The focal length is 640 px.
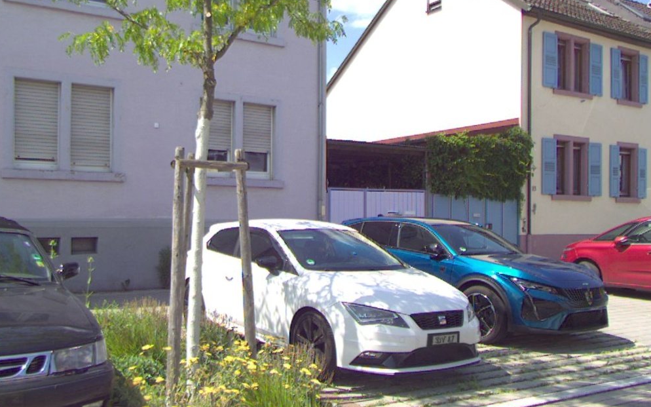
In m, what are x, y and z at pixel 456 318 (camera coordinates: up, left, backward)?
(-1.02, -1.19, -6.14)

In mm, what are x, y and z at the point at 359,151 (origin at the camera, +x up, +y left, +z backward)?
(1315, -839, -17185)

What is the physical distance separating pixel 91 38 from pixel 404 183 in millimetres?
11633

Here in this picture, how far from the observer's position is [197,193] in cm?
534

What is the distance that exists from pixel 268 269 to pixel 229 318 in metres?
0.81

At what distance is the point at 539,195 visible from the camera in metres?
19.3

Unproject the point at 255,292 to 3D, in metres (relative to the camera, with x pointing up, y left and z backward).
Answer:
(-0.91, 0.76, -6.80)

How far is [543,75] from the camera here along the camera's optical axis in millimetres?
19280

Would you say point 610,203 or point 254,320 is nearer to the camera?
point 254,320

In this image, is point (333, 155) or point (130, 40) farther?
point (333, 155)

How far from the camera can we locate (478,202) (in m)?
17.7

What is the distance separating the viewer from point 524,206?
1878cm

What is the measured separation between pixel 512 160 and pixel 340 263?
1288 centimetres

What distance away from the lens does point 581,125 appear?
2045 centimetres

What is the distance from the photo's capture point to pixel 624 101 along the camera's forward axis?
21799mm

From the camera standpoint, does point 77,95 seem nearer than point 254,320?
No

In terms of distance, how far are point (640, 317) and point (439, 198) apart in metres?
6.90

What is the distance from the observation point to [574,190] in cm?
2020

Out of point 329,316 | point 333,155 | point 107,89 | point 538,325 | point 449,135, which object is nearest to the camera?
point 329,316

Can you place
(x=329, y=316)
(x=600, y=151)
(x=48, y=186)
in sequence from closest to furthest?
1. (x=329, y=316)
2. (x=48, y=186)
3. (x=600, y=151)

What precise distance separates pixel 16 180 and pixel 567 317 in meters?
8.65

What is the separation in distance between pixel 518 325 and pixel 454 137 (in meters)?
9.38

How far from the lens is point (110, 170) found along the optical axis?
11425 millimetres
